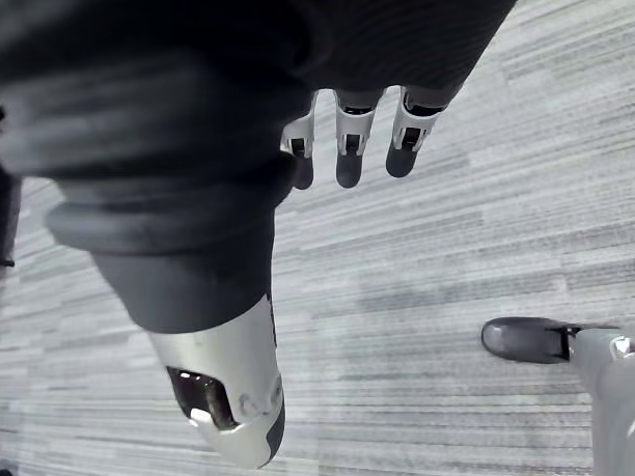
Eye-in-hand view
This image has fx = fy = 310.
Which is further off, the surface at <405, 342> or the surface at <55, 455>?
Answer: surface at <55, 455>
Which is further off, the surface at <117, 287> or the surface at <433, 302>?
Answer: surface at <433, 302>
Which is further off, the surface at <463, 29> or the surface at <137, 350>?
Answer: surface at <137, 350>
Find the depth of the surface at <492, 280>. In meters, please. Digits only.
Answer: 0.544
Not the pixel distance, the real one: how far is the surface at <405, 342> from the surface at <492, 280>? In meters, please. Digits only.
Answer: 0.186
